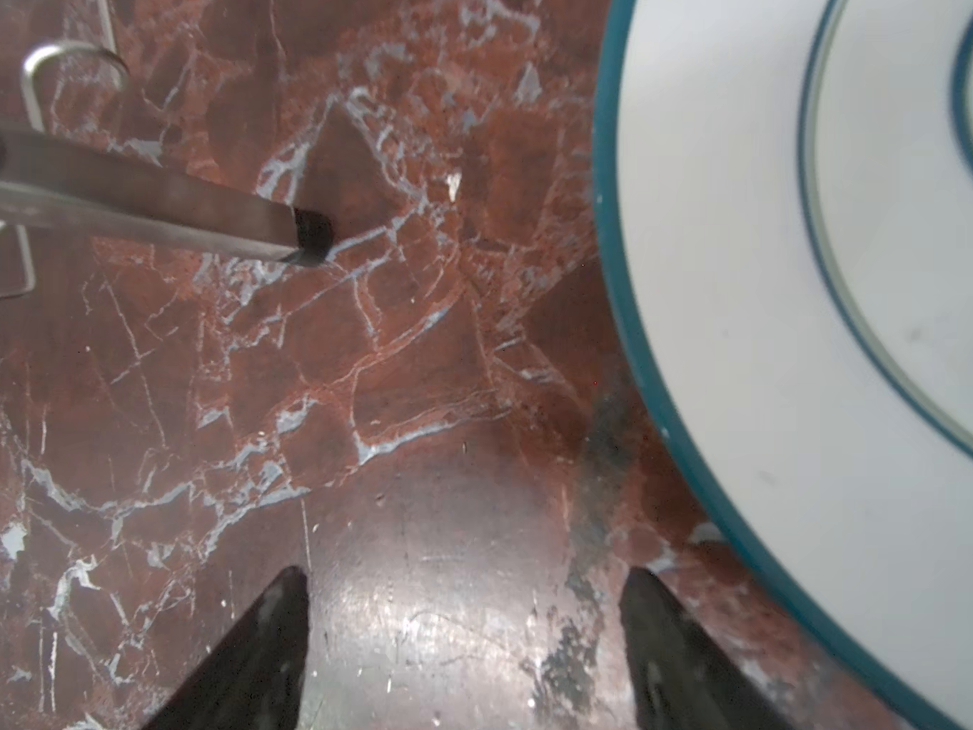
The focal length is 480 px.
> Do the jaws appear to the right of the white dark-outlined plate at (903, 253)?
No.
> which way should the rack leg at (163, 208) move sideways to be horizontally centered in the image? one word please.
Right.
